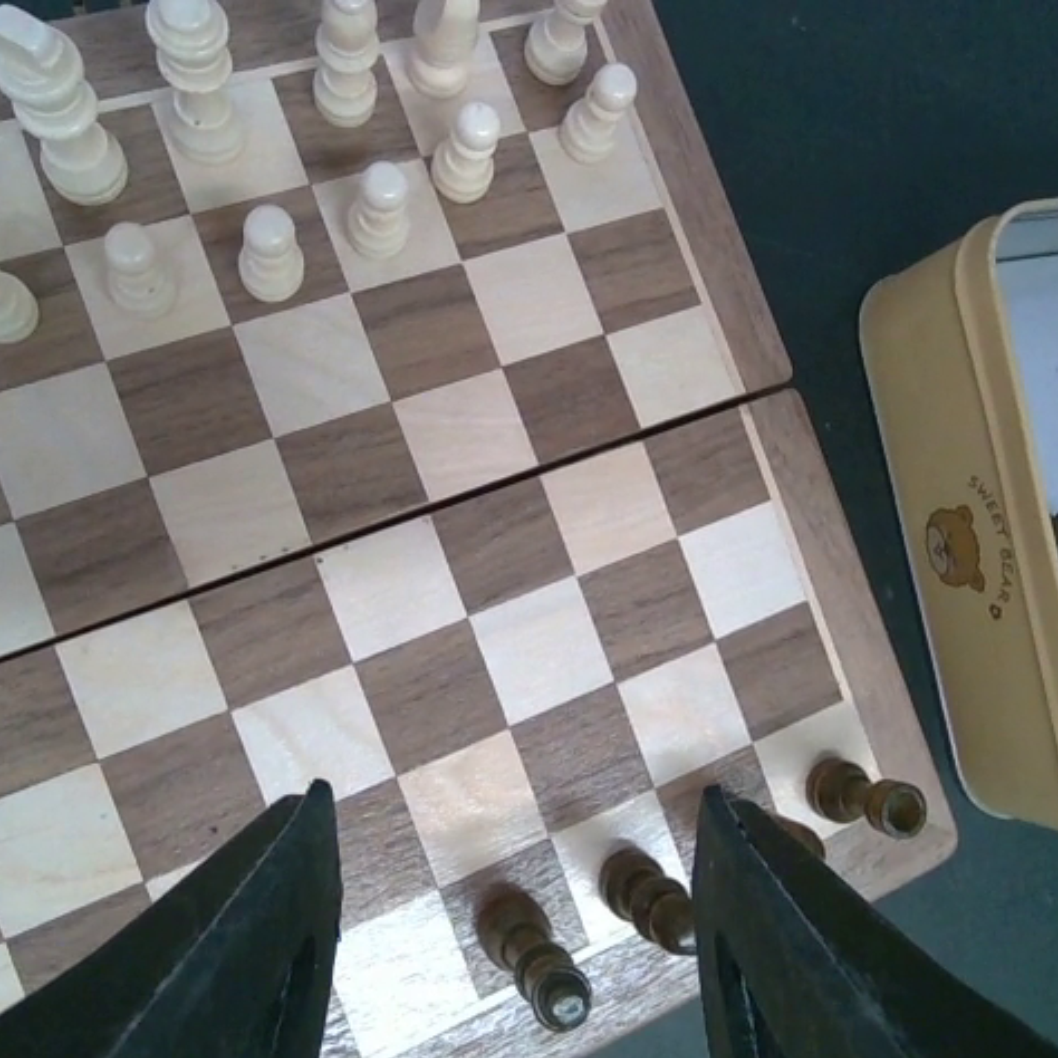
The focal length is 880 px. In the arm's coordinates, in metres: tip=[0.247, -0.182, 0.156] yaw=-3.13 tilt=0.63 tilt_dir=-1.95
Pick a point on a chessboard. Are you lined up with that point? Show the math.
Chessboard: at (101, 467)
Spot straight below the gripper: (388, 737)
Error right in the picture ≈ -0.069 m
Error up in the picture ≈ 0.063 m
Picture right, in the arm's axes = (cos(yaw), sin(yaw)) = (cos(-3.13), sin(-3.13)) = (-1.000, -0.012)
Picture up, in the arm's axes = (-sin(yaw), cos(yaw)) = (0.012, -1.000)
Move = error right · picture right + error up · picture up = -0.069 · (-1.000, -0.012) + 0.063 · (0.012, -1.000) = (0.070, -0.062) m
New position = tip + move = (0.247, -0.182) + (0.070, -0.062) = (0.317, -0.244) m
Length of the move = √(0.070² + (-0.062)²) = 0.094 m
Lined up (within 0.02 m)? 0.094 ≥ 0.02, so no
